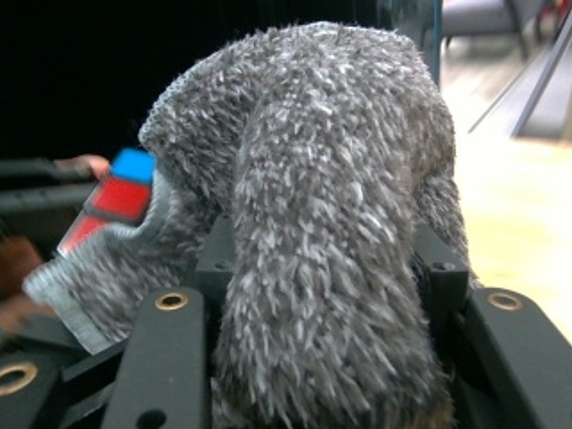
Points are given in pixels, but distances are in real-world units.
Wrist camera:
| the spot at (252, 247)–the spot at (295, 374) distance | 2.3 cm |
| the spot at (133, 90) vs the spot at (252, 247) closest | The spot at (252, 247) |
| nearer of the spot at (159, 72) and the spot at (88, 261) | The spot at (88, 261) |
